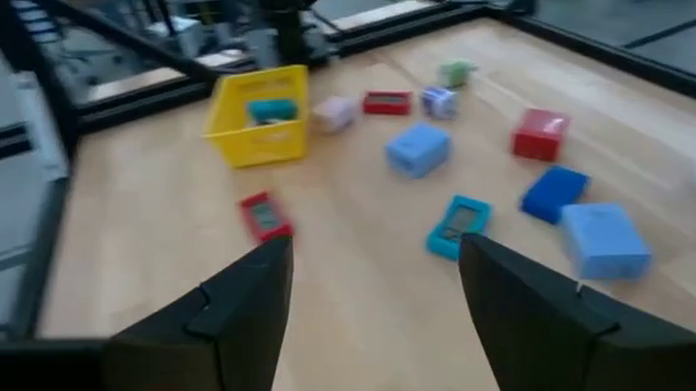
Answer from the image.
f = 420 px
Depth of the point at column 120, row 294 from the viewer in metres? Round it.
0.37
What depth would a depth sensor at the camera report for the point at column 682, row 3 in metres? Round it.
2.69
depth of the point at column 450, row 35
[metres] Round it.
0.71
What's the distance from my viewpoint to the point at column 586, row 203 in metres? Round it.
0.38
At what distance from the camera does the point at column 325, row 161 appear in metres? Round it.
0.48
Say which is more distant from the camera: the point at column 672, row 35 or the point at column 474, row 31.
point at column 672, row 35
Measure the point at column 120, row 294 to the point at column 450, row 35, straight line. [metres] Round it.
0.63
